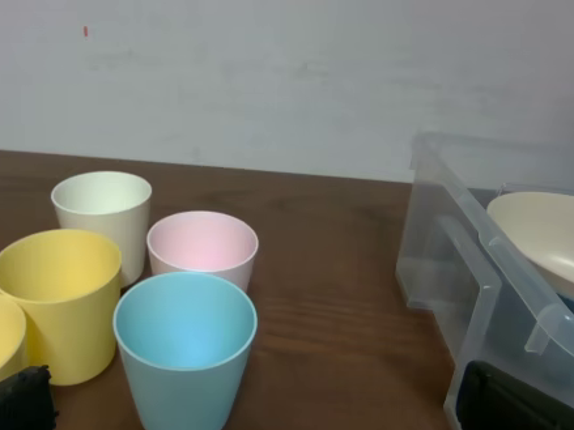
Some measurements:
Query: If this photo were cut into a left photo and a right photo, which one, left or right, would the blue cup at pixel (185,315) mostly be missing from?
A. left
B. right
Result: B
Query: After img = np.fliplr(img), which side of the yellow cup at pixel (54,269) is the pink cup at pixel (199,241) on, left or right?
A. left
B. right
Result: A
Query: If the pink cup at pixel (199,241) and the yellow cup at pixel (54,269) swapped places, would the pink cup at pixel (199,241) end up farther right in the picture?
A. yes
B. no
Result: B
Query: Stitching this image onto the left end of a panorama, would the blue cup at pixel (185,315) sit nearer the stitch line than the far edge?
A. yes
B. no
Result: B
